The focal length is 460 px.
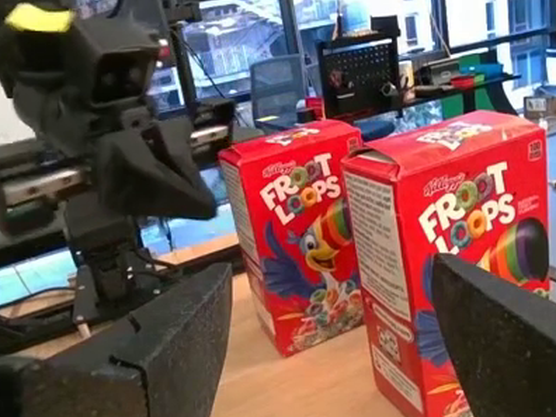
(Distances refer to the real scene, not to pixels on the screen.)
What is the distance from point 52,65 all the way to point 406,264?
28.6cm

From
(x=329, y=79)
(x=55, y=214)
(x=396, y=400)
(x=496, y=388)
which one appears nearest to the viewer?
(x=496, y=388)

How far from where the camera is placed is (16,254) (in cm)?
92.4

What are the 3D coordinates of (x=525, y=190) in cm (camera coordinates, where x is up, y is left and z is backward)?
(0.7, -10.1, -18.2)

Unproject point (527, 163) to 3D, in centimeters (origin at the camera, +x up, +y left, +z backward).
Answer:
(1.8, -10.0, -17.9)

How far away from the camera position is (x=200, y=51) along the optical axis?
10.949 ft

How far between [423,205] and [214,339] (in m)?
0.103

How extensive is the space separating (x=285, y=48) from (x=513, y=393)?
12.000ft

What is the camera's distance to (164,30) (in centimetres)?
105.4

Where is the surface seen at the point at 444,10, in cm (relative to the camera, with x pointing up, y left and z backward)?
(179.0, -150.5, -402.1)

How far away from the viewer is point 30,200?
0.276 m

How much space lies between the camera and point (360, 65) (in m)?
2.388

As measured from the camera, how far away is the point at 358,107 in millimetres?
2437

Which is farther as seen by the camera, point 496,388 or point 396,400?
point 396,400

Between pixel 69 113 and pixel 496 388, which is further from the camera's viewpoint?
pixel 69 113

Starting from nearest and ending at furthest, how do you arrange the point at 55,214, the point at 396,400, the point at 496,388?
1. the point at 496,388
2. the point at 396,400
3. the point at 55,214

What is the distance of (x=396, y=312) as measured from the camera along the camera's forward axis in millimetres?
183

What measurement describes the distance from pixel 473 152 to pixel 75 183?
0.238 m

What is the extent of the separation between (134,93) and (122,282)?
16.36 inches

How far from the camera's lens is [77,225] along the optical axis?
23.97 inches

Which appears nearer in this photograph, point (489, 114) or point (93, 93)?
point (489, 114)

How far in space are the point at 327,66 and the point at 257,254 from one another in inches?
87.38

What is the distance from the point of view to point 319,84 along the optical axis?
2.393 m
